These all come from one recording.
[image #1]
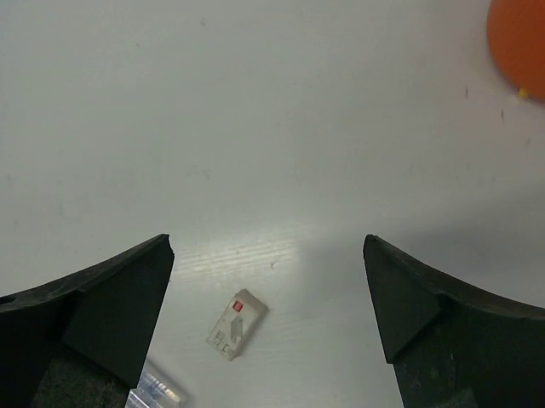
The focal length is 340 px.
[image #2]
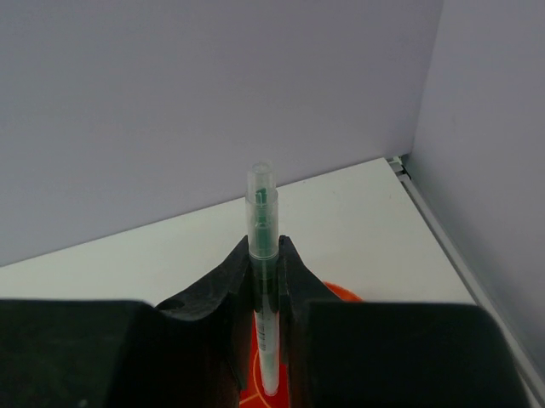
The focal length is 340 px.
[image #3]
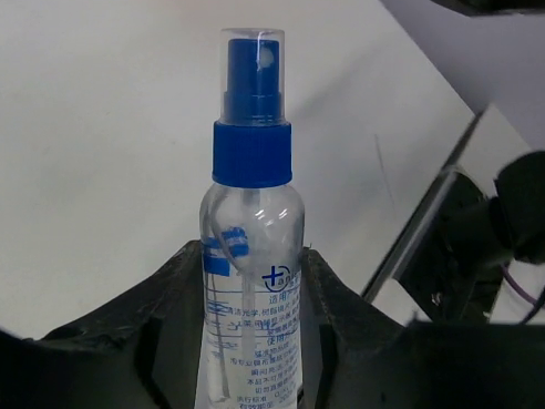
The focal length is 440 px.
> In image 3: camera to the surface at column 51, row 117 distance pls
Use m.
0.292
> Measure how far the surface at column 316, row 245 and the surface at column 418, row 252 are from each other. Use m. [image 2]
0.119
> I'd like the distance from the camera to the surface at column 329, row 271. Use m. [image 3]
0.119
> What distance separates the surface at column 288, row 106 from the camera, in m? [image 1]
0.326
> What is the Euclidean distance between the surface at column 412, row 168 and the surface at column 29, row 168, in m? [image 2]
0.484
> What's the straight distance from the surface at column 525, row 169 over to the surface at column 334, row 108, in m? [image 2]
0.201
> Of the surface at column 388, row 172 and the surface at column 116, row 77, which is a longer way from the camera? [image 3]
surface at column 388, row 172
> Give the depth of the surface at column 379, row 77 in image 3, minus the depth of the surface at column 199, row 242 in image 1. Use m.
0.198
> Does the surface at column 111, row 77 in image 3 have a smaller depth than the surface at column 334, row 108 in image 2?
yes
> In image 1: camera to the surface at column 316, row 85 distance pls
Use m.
0.323
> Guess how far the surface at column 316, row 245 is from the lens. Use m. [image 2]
0.412
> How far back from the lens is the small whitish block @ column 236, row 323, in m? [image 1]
0.295
